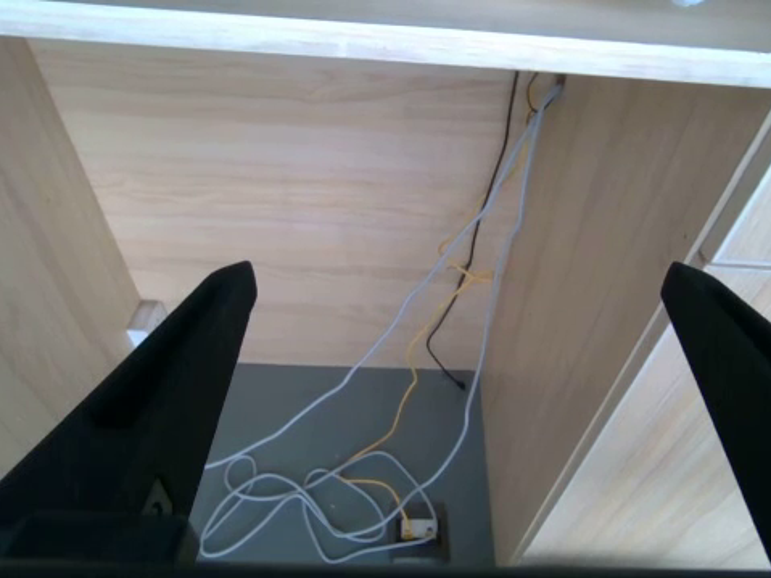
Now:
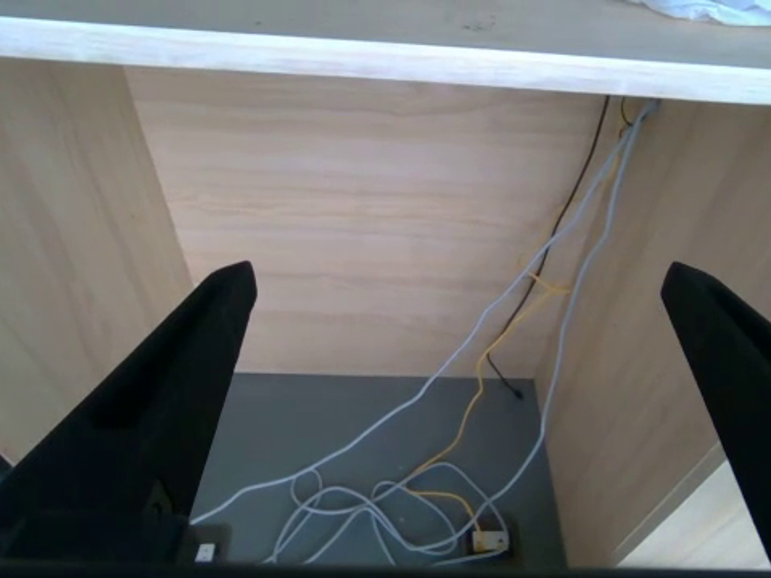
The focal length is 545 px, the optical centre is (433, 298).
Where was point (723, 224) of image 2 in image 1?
[597, 208]
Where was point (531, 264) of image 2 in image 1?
[456, 253]
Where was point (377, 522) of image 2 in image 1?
[307, 509]
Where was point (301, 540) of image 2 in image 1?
[230, 525]
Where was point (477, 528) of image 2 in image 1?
[404, 516]
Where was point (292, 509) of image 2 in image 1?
[223, 495]
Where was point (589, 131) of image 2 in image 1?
[501, 117]
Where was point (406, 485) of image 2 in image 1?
[339, 473]
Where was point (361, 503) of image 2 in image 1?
[292, 490]
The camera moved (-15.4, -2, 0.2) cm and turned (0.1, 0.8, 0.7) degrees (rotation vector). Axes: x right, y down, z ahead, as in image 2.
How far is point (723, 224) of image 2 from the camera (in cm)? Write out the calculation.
In image 1: (597, 208)
Lens distortion: small
Without the rotation = (597, 208) rotated by (-0.1, -0.8, -0.7) degrees = (588, 207)
Parallax in x = 588 - 723 = -135 px
Pixels from centre = 588 - 433 = 155 px
Depth = (focal length · move right - pixels from centre · move ahead) / parallax = (545 · (-15.4) - 155 · 0.2) / (-135) = (-8393 - 31) / (-135) = -8424 / (-135) = 62.4 cm
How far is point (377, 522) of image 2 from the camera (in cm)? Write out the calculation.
In image 1: (307, 509)
Lens distortion: small
Without the rotation = (307, 509) rotated by (-0.1, -0.8, -0.7) degrees = (301, 512)
Parallax in x = 301 - 377 = -76 px
Pixels from centre = 301 - 433 = -132 px
Depth = (focal length · move right - pixels from centre · move ahead) / parallax = (545 · (-15.4) - (-132) · 0.2) / (-76) = (-8393 - (-26.4)) / (-76) = -8366.6 / (-76) = 110.1 cm
